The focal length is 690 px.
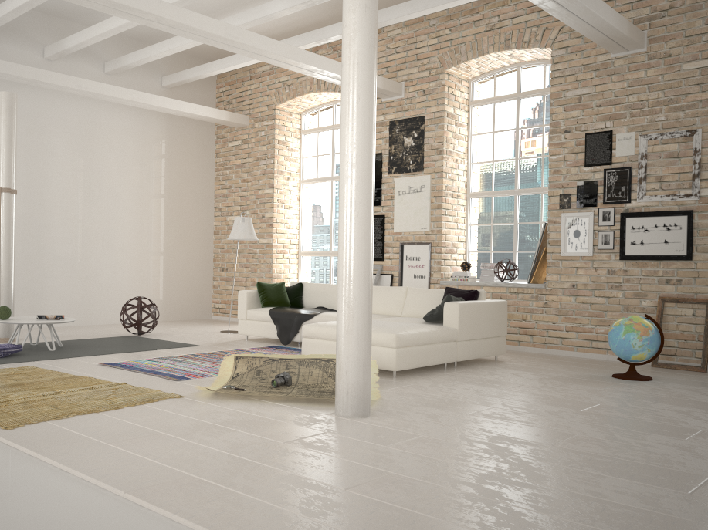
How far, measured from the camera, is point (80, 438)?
12.2 feet

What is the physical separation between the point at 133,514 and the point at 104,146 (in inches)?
360

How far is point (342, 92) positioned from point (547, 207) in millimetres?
5543

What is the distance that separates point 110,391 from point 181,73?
7541 mm

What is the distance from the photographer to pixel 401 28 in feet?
33.4

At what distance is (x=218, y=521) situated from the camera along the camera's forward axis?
2.64 meters

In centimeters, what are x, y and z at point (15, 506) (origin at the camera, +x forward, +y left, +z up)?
(269, 141, -101)

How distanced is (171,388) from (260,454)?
2.03m

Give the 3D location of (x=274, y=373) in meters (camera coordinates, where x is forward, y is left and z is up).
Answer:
(5.97, 0.69, -0.94)

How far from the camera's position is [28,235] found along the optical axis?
31.9 feet

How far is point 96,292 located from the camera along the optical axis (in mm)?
10655

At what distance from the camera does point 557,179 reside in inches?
346

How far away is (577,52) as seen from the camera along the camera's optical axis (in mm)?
8675

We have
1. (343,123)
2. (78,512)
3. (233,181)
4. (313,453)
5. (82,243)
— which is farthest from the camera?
(233,181)

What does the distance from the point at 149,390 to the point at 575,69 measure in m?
6.35

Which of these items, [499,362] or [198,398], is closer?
[198,398]

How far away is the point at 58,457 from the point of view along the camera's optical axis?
11.0 feet

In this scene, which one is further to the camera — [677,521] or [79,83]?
[79,83]

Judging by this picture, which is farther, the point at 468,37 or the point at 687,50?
the point at 468,37

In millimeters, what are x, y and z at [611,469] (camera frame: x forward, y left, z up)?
(3738, -1291, -1044)

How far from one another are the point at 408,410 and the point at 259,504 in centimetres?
224

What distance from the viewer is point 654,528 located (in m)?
2.91

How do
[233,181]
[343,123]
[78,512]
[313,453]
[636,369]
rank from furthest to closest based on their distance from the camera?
[233,181], [636,369], [343,123], [313,453], [78,512]
